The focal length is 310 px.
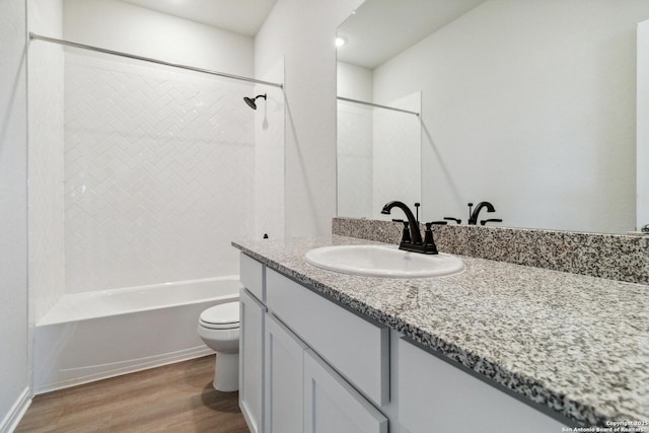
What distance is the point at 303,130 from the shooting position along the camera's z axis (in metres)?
2.11

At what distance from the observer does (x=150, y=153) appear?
105 inches

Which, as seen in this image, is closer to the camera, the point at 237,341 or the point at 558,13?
the point at 558,13

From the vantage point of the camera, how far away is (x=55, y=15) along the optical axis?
219cm

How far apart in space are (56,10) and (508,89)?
9.84ft

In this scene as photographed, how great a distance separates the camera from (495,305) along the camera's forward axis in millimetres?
542

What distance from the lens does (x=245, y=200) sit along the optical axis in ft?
10.1

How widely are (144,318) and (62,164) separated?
4.43 feet

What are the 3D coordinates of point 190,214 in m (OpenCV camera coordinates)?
(-1.23, -0.02, 2.82)

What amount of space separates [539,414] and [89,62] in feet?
10.8

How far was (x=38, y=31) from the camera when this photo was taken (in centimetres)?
193

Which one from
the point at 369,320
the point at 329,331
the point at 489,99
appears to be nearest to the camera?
the point at 369,320

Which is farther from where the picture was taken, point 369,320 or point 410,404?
point 369,320

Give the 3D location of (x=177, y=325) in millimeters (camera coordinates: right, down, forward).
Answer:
(-1042, 772, 2186)

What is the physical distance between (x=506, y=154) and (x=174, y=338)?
7.50 feet

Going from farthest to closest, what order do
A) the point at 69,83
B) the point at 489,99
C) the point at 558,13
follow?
the point at 69,83 > the point at 489,99 > the point at 558,13

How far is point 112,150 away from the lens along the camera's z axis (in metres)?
2.52

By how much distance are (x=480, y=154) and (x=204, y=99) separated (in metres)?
2.61

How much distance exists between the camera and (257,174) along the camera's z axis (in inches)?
120

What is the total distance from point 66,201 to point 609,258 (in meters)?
3.11

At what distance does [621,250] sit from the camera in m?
0.71

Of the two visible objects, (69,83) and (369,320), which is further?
(69,83)

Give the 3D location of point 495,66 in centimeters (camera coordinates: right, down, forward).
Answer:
(56, -50, 102)
